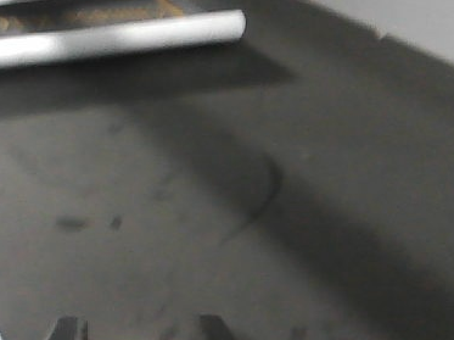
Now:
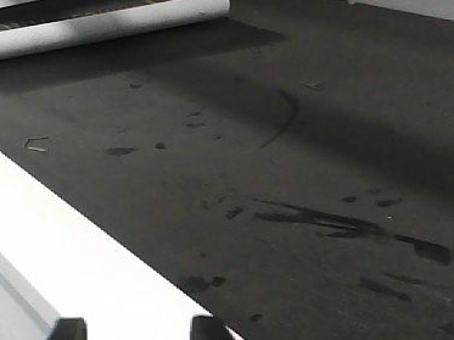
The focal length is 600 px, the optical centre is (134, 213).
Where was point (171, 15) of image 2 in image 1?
[175, 36]
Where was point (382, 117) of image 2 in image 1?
[367, 213]
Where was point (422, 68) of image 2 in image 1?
[430, 145]
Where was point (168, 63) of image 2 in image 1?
[158, 100]
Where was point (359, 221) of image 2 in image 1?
out of view
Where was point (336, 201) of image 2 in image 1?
[283, 335]
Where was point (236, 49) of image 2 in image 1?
[237, 88]
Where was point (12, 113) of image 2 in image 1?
out of view
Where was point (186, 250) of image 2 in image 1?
out of view
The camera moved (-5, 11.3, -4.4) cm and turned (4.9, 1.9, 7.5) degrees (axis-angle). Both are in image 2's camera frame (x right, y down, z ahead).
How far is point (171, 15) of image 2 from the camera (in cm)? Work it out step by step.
In image 1: (175, 36)
Lens distortion: small
Without the rotation = (175, 36) rotated by (-4.9, -1.9, -7.5) degrees = (135, 88)
Parallax in y = 88 − 15 = 73 px
Pixels from centre = 88 − 213 = -125 px
Depth = (focal length × move down − pixels from centre × move ahead) ÷ parallax = (600 × 11.3 − (-125) × (-4.4)) ÷ 73 = (6780 − 550) ÷ 73 = 6230 ÷ 73 = 85.3 cm
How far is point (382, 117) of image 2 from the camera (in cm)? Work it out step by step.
In image 1: (367, 213)
Lens distortion: small
Without the rotation = (367, 213) rotated by (-4.9, -1.9, -7.5) degrees = (346, 235)
Parallax in y = 235 − 117 = 118 px
Pixels from centre = 235 − 213 = 22 px
Depth = (focal length × move down − pixels from centre × move ahead) ÷ parallax = (600 × 11.3 − 22 × (-4.4)) ÷ 118 = (6780 − (-96.8)) ÷ 118 = 6876.8 ÷ 118 = 58.3 cm
